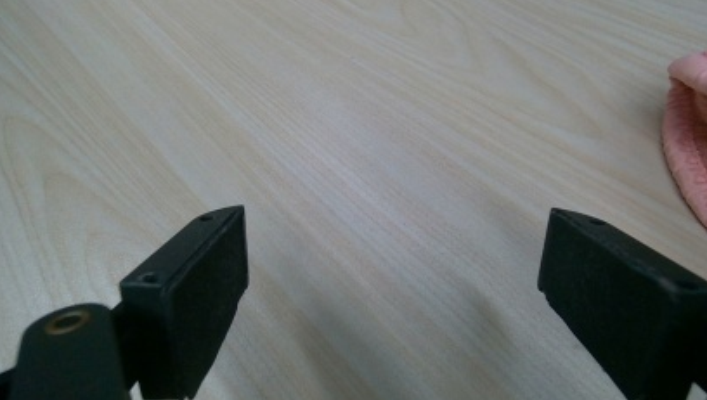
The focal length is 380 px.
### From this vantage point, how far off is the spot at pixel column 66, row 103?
6.7 inches

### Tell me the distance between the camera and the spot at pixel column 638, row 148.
5.8 inches

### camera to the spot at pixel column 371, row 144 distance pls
5.9 inches

